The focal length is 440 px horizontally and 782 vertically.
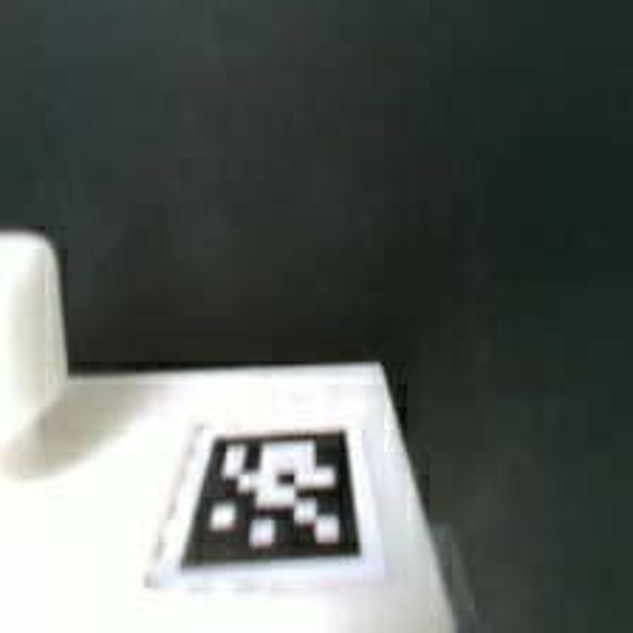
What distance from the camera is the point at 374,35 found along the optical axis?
88 millimetres

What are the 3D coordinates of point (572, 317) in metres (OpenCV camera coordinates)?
(0.055, 0.001, 0.098)

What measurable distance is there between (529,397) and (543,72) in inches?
1.54

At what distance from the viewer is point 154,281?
0.093 m

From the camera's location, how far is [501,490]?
103 millimetres

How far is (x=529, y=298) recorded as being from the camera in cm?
9.7

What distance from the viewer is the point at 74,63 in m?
0.086

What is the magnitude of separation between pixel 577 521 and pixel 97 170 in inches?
4.50

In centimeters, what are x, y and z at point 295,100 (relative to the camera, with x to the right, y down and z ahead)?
(-0.5, -2.4, 8.9)

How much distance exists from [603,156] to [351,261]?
0.053 metres

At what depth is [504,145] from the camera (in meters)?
0.092

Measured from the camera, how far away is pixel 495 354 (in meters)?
0.098

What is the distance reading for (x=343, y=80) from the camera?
89 millimetres

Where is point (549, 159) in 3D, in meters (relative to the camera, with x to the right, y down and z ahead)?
(0.047, -0.018, 0.093)

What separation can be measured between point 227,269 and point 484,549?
0.228 ft

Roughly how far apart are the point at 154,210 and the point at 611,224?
0.096m

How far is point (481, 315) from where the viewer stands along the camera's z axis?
0.097 meters

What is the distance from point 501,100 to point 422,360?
3.4cm
